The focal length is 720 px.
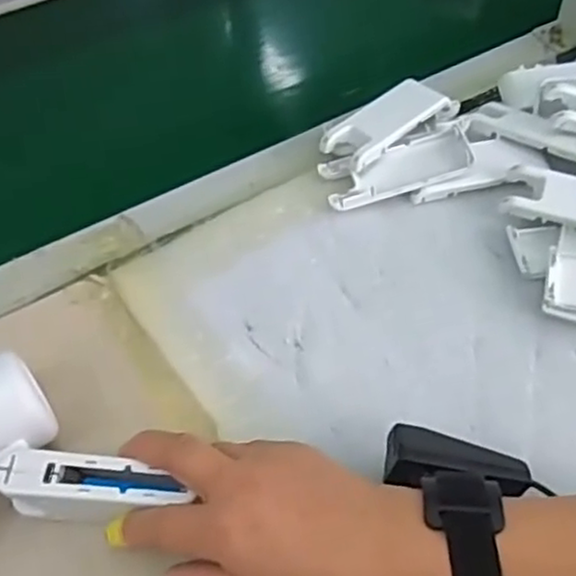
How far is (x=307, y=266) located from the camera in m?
0.482

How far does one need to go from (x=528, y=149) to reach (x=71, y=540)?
389mm

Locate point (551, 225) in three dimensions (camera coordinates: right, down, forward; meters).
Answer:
(0.176, -0.041, 0.480)

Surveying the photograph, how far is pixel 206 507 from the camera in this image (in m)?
0.325

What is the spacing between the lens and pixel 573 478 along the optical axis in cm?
39.0

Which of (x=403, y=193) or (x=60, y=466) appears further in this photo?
(x=403, y=193)

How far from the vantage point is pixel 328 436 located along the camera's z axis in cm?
41.3

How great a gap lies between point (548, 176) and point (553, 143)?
3.5 centimetres

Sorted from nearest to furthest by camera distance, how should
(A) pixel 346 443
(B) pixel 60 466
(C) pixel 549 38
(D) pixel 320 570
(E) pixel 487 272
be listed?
1. (D) pixel 320 570
2. (B) pixel 60 466
3. (A) pixel 346 443
4. (E) pixel 487 272
5. (C) pixel 549 38

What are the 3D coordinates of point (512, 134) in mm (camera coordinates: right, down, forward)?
(161, -110, 516)

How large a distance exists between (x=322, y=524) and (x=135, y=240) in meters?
0.262

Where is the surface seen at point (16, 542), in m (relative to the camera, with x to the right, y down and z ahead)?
(-0.145, 0.136, 0.381)

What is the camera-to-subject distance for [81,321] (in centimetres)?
46.2

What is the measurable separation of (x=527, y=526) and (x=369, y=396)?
0.390ft

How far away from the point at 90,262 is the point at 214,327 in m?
0.103

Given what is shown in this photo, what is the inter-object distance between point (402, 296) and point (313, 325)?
2.47 inches

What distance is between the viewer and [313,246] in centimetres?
49.0

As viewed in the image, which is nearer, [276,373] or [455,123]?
[276,373]

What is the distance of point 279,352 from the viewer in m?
0.446

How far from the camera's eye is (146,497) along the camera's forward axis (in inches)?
13.98

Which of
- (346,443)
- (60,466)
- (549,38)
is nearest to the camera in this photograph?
(60,466)

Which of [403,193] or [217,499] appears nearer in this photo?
[217,499]

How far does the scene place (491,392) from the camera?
0.426 meters
